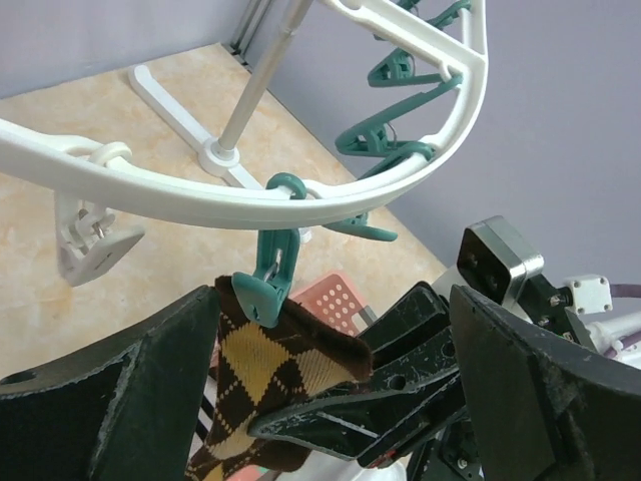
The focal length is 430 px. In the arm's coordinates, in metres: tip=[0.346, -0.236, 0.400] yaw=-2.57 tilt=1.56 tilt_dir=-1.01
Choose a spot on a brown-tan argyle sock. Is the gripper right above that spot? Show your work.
Brown-tan argyle sock: pixel (285, 361)
Going straight down, the gripper lands at: (239, 383)
Gap right in the picture ~ 0.017 m
Gap up in the picture ~ 0.009 m
Picture right, in the arm's axes = (cos(yaw), sin(yaw)) = (cos(-2.57), sin(-2.57)) = (-0.841, -0.541)
Picture up, in the arm's axes = (-sin(yaw), cos(yaw)) = (0.541, -0.841)
Move = gap right * picture right + gap up * picture up = 0.017 * (-0.841, -0.541) + 0.009 * (0.541, -0.841) = (-0.009, -0.017) m
Target = tip + move = (0.346, -0.236) + (-0.009, -0.017) = (0.337, -0.253) m
Distance to move = sqrt((-0.009)**2 + (-0.017)**2) = 0.019 m
Lined up (within 0.02 m)? 0.019 < 0.02, so yes
